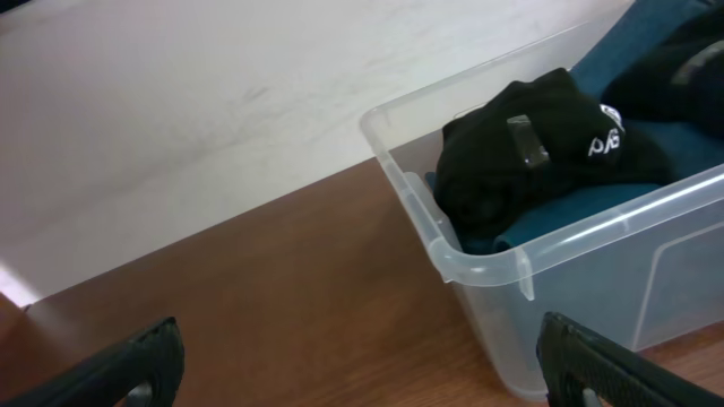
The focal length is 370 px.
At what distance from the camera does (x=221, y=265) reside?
0.51m

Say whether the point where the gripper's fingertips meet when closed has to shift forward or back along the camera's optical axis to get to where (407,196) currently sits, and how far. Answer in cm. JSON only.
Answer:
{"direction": "forward", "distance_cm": 12.0}

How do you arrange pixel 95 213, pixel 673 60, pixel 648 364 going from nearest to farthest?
pixel 648 364 → pixel 673 60 → pixel 95 213

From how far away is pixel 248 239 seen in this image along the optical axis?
543mm

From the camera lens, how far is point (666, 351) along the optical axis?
8.77 inches

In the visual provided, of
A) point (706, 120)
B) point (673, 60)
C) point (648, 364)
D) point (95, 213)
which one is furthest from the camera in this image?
point (95, 213)

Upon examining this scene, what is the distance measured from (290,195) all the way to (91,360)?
1.838 feet

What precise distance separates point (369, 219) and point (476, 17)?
36.2cm

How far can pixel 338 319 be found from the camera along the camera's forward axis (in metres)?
0.34

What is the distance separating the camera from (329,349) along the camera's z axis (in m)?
0.32

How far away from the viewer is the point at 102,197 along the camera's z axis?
57.8cm

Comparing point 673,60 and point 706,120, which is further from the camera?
point 673,60

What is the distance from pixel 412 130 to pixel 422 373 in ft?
0.77

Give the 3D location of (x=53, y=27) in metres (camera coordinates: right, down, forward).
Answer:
(-0.406, -0.232, 0.477)

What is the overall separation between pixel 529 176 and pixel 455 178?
1.83 inches

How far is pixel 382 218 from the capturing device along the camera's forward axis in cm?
46.1

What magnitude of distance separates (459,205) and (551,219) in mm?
55

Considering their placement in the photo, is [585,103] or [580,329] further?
[585,103]

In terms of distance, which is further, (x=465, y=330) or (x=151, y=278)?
(x=151, y=278)

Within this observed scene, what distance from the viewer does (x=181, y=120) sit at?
55.0 cm

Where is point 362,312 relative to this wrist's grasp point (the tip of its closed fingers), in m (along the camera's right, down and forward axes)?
(0.000, 0.066, 0.245)

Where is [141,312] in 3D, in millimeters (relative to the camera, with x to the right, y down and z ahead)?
(-290, 142, 477)

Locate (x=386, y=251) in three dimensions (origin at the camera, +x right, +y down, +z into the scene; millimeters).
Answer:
(25, 52, 405)

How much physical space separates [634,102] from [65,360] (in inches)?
25.63

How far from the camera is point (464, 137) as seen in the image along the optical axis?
0.27 meters

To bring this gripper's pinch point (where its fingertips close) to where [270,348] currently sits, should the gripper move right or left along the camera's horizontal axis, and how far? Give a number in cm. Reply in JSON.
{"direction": "left", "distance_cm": 8.5}

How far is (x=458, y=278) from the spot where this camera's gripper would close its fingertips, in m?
0.08
